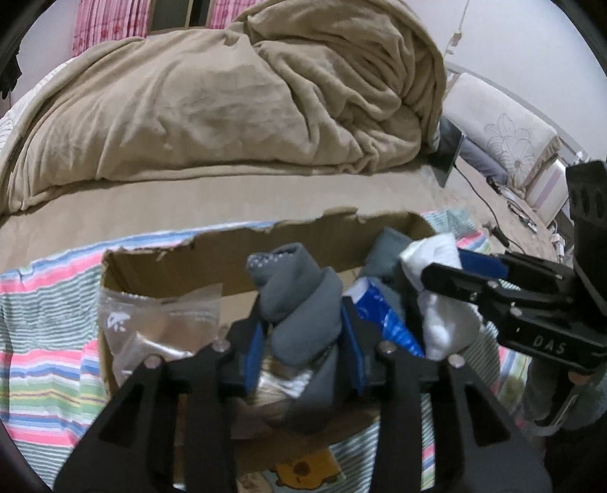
> I need the actual distance from the spot at (253, 314) to the spot at (376, 129), not the on-screen one. [cm] Roughly is fine. Just the number.
43
> Distance, the spot at (459, 96) to the spot at (260, 226), in cm? Roughly is fine. Just the number.
148
> Estimate the distance that separates the spot at (179, 94) and the spot at (374, 376). [cm] Roughly is fine. Just the number.
35
> Work out how far the spot at (191, 225) is from the camera's viewpoint. [cm] Roughly is fine. Just the number.
25
> In this picture, how far from the camera is the spot at (179, 94), in cm? Roughly is fine. Just the number.
23
> How far from the camera would you say the spot at (253, 314) is, in cm? Roughly is fine. Just the number.
10
